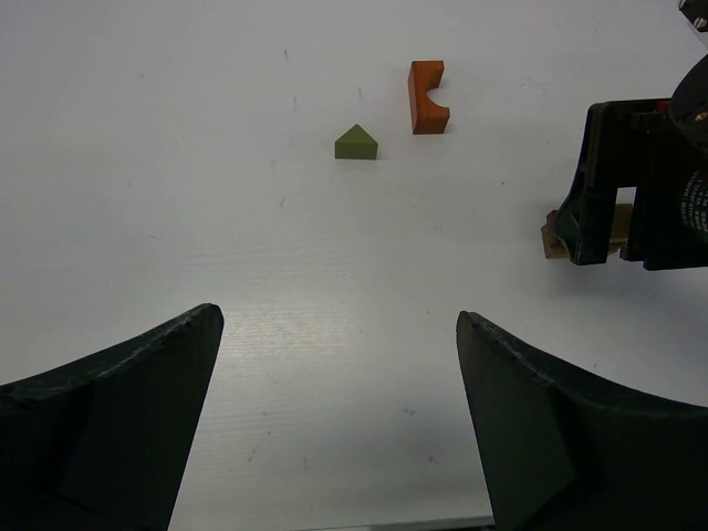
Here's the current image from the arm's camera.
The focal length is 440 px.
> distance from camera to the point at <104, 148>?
~15.9 in
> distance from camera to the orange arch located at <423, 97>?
~15.3 in
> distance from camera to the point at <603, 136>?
~9.7 in
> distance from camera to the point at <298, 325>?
~14.6 in
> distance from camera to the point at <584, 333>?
~14.7 in
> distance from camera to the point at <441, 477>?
~13.7 in
